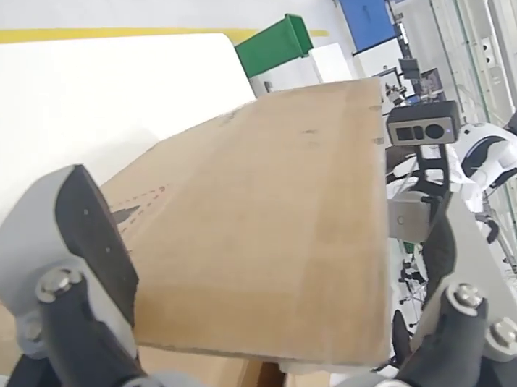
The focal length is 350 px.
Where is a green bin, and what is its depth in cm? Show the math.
Location: (276, 43)
Opposite edges: (266, 28), (282, 64)
Size in pixels = √((282 - 266)² + (64 - 28)²) = 39 px
Physical size ≈ 22.2 cm
Distance from the camera = focal length × physical size / size in pixels = 350 × 22.2 / 39 = 199.2 cm
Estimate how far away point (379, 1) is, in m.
5.576
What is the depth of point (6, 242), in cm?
8.1
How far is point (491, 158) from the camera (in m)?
1.760
